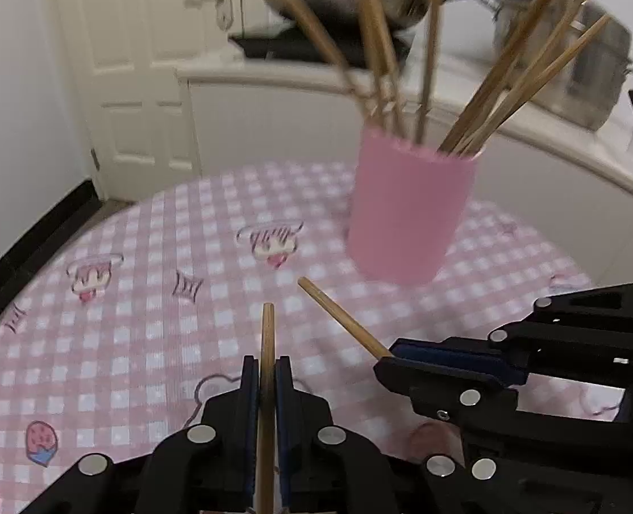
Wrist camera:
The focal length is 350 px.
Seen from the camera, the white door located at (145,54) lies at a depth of 95.9 cm.
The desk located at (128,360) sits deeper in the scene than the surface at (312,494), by 12.9 cm.
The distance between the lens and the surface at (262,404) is 11.1 cm.
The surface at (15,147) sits 98.0 cm from the camera.
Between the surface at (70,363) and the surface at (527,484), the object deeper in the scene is the surface at (70,363).
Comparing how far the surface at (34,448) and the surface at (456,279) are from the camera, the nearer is the surface at (34,448).
